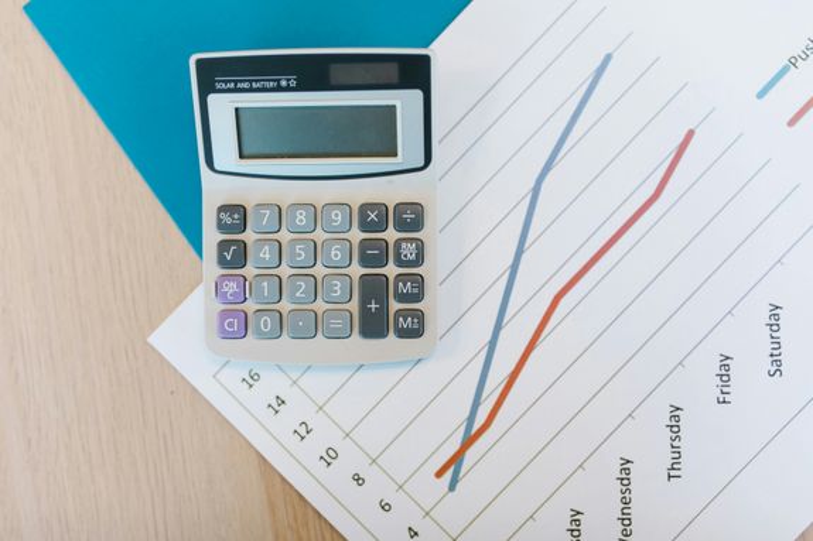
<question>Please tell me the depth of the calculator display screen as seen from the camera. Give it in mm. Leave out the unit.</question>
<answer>471</answer>
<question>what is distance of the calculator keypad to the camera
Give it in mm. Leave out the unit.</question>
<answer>476</answer>
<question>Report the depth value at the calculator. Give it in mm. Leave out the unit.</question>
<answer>478</answer>
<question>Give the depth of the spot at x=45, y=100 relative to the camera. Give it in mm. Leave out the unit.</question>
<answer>499</answer>
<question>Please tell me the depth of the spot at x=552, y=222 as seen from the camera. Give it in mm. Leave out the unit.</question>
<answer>494</answer>
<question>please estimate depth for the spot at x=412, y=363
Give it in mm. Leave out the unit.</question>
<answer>490</answer>
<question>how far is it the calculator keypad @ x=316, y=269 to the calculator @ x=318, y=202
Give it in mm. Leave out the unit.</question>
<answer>31</answer>
